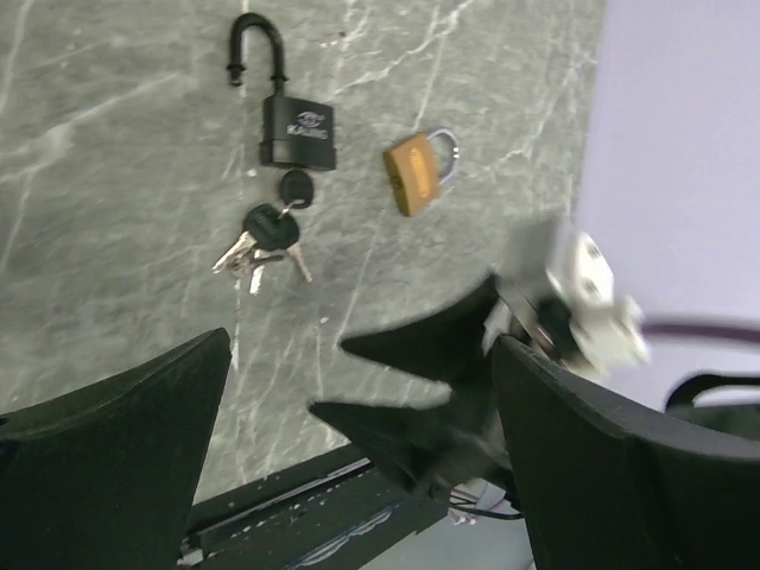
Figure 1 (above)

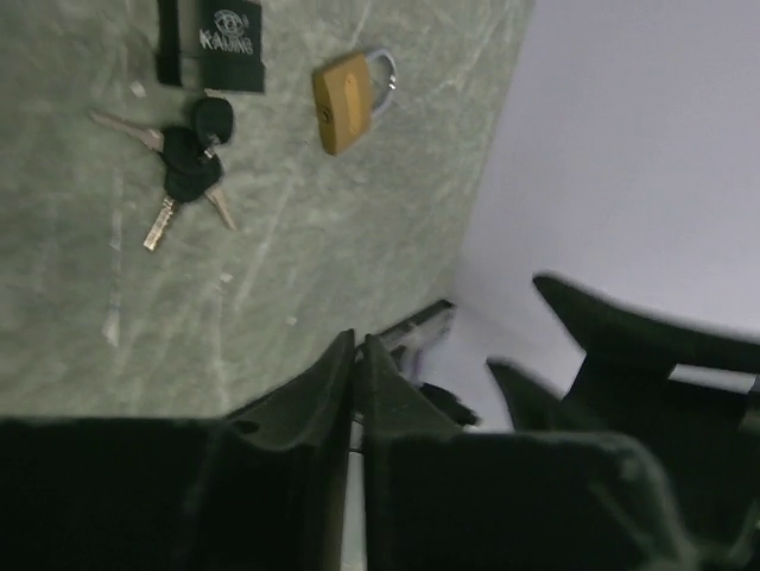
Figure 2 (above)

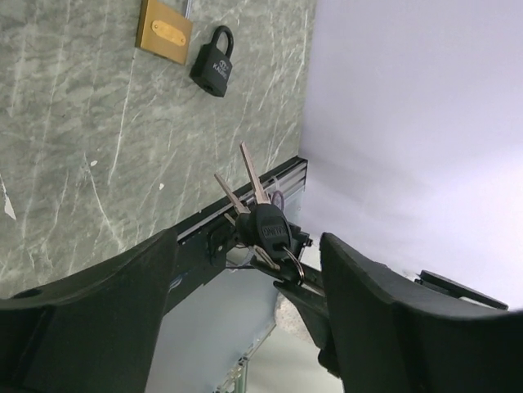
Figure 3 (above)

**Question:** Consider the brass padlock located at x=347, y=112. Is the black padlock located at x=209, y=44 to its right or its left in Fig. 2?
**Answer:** left

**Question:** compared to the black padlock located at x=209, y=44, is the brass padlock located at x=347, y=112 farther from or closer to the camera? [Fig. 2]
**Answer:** farther

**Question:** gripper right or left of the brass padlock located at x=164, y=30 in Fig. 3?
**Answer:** right

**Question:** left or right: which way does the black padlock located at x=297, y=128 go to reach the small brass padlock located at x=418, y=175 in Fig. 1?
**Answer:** right

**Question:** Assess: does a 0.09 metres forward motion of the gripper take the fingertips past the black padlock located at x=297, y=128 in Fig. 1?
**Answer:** no

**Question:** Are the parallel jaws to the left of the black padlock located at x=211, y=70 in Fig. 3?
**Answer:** no

